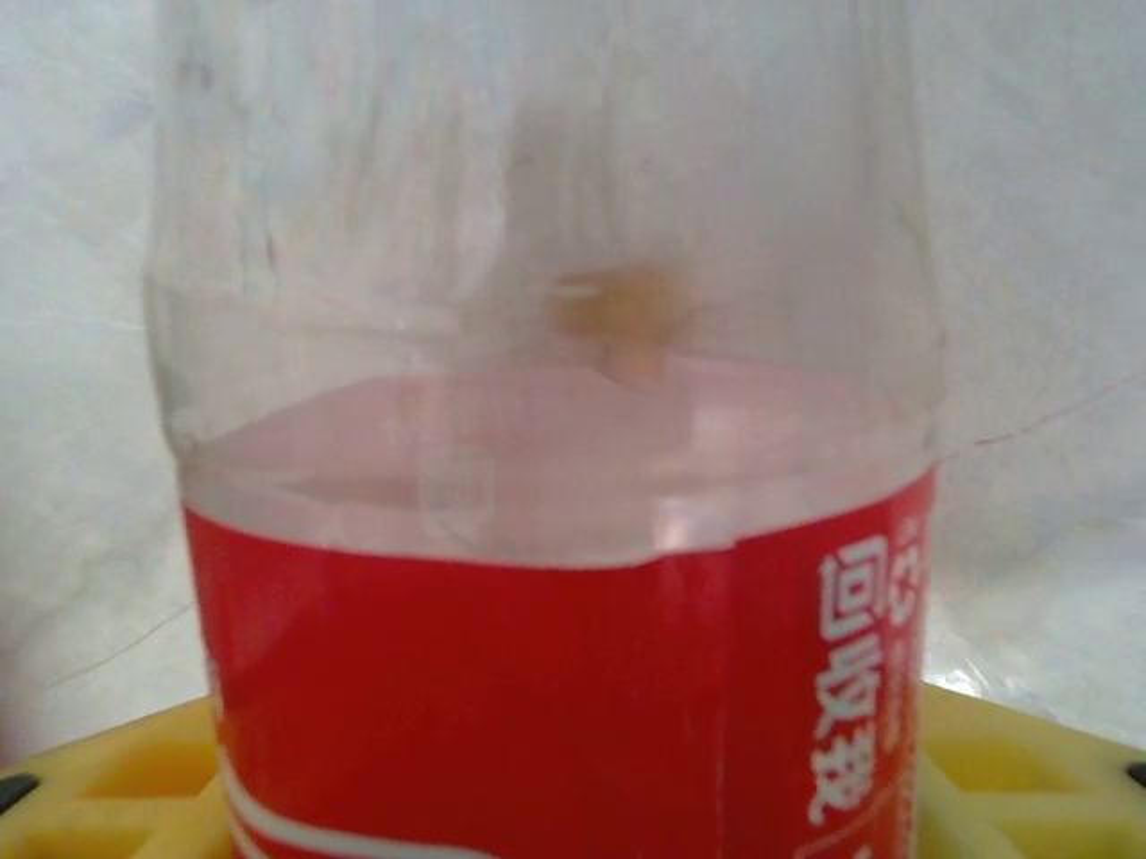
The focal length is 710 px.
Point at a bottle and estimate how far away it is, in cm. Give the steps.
Pixel: (543, 326)
Endpoints: (167, 429), (933, 429)
Span in pixels = 933 - 167 = 766 px
True span ≈ 12.8 cm
Distance from the camera = focal length × true span / span in pixels = 710 × 12.8 / 766 = 11.9 cm
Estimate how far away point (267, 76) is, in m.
0.109
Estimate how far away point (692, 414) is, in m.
0.103
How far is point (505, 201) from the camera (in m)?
0.107
